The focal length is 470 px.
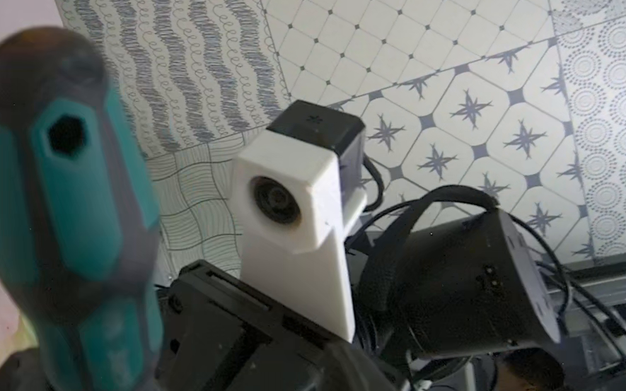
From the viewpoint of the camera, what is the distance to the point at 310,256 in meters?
0.192

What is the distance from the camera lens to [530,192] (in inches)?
30.80

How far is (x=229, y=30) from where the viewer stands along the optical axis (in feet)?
2.180

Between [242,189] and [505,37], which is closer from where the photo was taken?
[242,189]

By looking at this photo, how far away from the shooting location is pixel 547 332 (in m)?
0.244

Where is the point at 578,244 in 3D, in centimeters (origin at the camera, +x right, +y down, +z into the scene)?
(35.4, 5.2, 81.9)

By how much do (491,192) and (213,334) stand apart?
0.654 metres

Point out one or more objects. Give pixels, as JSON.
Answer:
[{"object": "screwdriver", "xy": [73, 221]}]

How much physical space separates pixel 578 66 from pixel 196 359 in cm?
69.0

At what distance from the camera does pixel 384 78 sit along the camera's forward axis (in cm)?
70.3

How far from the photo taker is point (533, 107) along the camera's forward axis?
0.733m

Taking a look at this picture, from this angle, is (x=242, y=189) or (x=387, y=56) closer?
(x=242, y=189)

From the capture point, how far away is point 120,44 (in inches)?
26.00

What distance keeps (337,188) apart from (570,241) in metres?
0.732

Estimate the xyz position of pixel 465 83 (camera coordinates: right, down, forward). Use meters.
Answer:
(0.198, -0.149, 0.714)

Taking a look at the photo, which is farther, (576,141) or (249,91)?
(576,141)

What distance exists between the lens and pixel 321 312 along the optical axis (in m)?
0.211

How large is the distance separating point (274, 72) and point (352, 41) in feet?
0.379
